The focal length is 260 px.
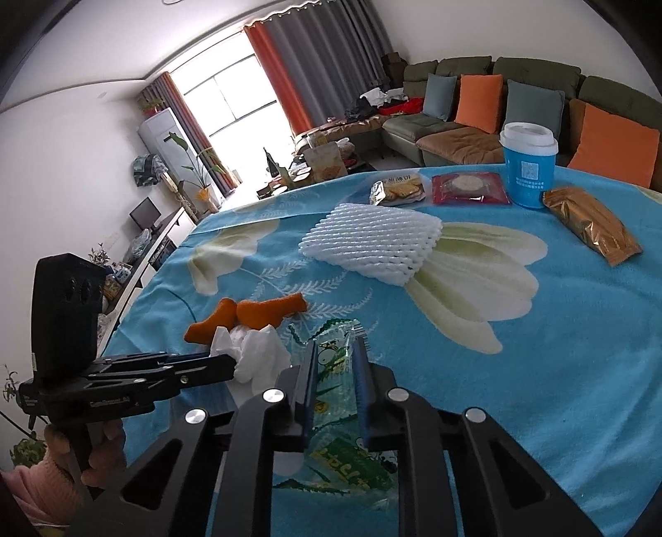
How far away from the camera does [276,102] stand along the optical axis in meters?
2.705

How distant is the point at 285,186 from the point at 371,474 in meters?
1.112

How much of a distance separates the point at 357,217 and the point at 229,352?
14.6 cm

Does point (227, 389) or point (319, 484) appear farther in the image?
point (227, 389)

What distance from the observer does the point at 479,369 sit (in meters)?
0.110

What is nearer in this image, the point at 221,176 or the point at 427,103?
the point at 427,103

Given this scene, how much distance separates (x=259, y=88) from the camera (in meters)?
2.505

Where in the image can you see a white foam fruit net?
(372, 244)

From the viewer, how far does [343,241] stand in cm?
19.7

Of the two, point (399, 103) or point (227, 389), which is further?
point (399, 103)

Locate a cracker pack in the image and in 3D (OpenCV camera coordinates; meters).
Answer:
[399,188], at (0.066, -0.099, 0.239)

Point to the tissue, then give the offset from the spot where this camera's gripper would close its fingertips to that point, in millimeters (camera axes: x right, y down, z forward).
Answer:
[257, 355], offset (-50, 8, 22)

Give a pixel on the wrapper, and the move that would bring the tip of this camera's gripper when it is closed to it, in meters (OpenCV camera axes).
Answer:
[335,413], offset (-0.001, 0.023, -0.020)

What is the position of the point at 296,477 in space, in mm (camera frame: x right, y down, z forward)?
(-20, 99, 103)

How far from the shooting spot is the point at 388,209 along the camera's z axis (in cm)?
19.8

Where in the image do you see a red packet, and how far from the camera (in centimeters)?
(470, 188), 21.1 centimeters

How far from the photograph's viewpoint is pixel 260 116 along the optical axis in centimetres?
281.8

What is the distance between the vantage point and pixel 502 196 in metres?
0.189

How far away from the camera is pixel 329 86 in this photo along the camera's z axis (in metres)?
2.417

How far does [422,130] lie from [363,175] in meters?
1.396

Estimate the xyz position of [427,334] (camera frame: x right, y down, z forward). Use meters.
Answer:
(0.053, 0.028, 0.136)

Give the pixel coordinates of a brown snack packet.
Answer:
(592,223)

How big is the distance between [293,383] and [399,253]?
11.3cm
